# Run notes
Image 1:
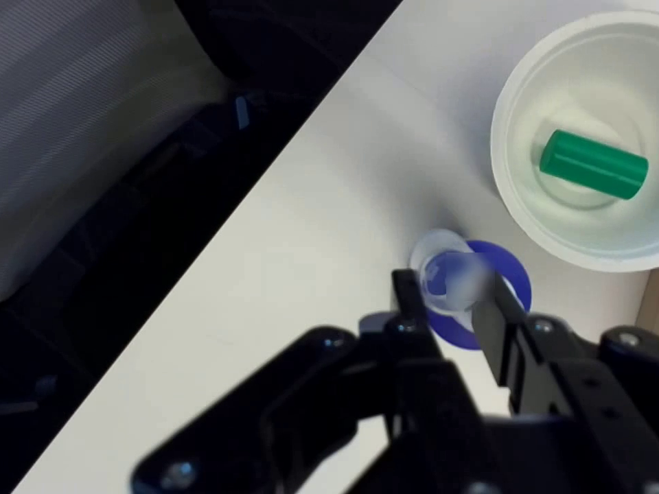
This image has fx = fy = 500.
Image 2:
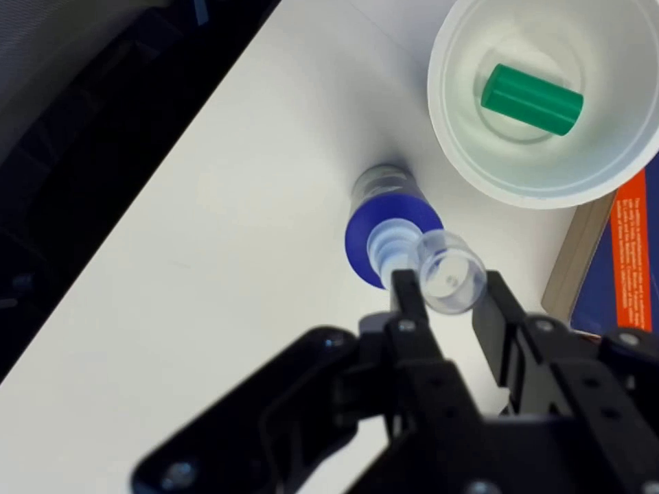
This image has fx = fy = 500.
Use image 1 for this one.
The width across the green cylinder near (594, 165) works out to 3 centimetres.
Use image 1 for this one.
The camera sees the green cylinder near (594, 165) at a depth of 33 centimetres.
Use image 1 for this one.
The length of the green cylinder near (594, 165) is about 7 centimetres.
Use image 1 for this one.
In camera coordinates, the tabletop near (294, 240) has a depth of 38 centimetres.
